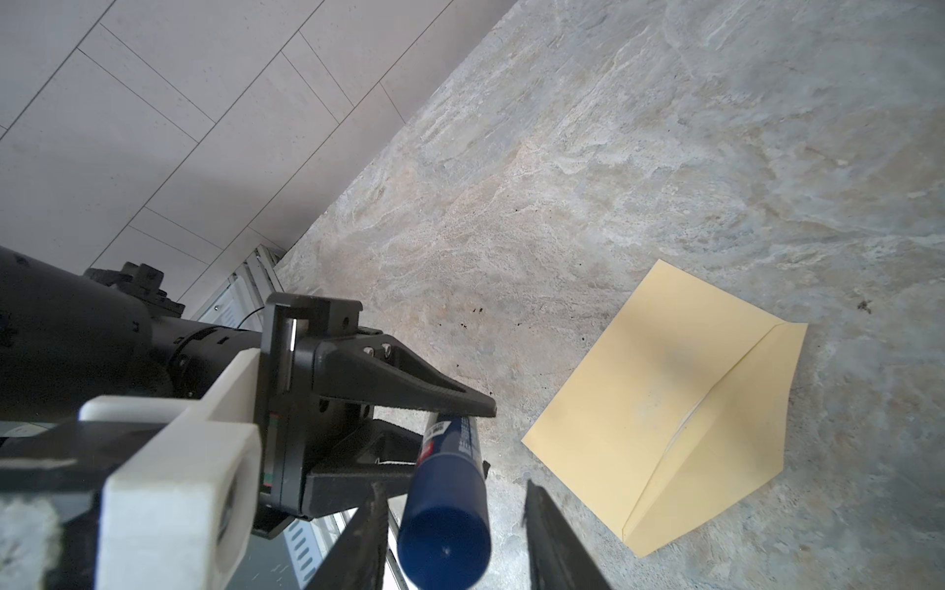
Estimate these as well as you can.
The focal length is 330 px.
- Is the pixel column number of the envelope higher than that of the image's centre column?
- Yes.
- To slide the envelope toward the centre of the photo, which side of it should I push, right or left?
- Right.
